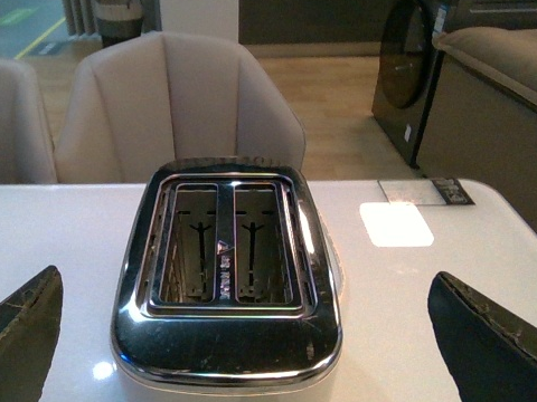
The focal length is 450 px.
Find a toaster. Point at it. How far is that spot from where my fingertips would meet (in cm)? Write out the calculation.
Where the fingertips would meet: pixel (242, 284), depth ≈ 10.0 cm
Toaster: pixel (226, 329), depth ≈ 27.8 cm
Ahead = object depth - fingertip depth = 27.8 - 10.0 = 17.8 cm
Right of the fingertips ≈ 0.4 cm
Down from the fingertips ≈ 6.8 cm
Distance = √(ahead² + right² + down²) = √(17.8² + 0.4² + 6.8²) = 19.1 cm
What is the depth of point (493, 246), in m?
0.621
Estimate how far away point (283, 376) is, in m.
0.254
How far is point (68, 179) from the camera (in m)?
0.805
